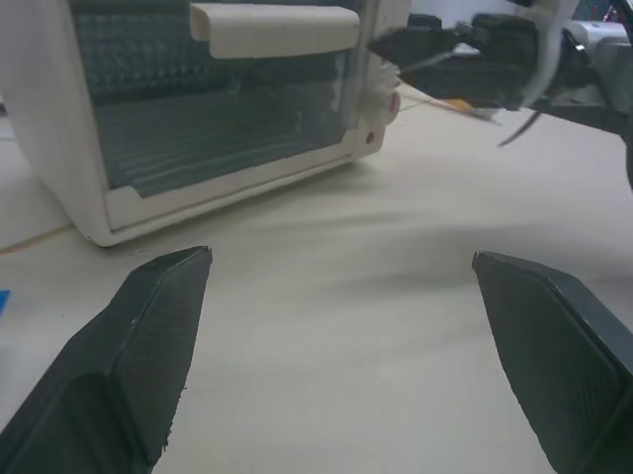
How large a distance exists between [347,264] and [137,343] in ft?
0.818

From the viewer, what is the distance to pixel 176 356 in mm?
77

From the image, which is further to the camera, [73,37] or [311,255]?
[311,255]

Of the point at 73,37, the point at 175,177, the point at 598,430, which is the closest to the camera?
the point at 598,430

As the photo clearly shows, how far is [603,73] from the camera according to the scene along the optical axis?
259mm

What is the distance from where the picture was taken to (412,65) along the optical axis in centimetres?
26.7

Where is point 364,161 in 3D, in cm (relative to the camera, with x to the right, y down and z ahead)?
(5.6, -9.0, 45.4)

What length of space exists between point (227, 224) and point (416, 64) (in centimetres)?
19.3

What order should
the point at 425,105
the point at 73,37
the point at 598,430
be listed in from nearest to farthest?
the point at 598,430
the point at 73,37
the point at 425,105

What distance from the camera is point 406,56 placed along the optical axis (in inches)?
10.59

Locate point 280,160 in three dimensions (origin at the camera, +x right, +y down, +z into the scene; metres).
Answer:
(-0.032, -0.069, 0.343)

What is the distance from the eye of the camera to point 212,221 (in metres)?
0.335

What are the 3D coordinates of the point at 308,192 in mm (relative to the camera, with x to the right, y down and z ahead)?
(-8, -46, 389)

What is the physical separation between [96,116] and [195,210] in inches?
3.77

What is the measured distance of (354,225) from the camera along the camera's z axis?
351 mm

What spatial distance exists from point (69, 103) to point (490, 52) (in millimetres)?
259

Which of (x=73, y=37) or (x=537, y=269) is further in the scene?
(x=73, y=37)

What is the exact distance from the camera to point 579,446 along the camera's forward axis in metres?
0.063

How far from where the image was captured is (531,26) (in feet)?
0.810

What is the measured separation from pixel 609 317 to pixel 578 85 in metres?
0.268

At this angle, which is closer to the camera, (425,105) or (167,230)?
(167,230)

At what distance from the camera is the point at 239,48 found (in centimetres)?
24.9
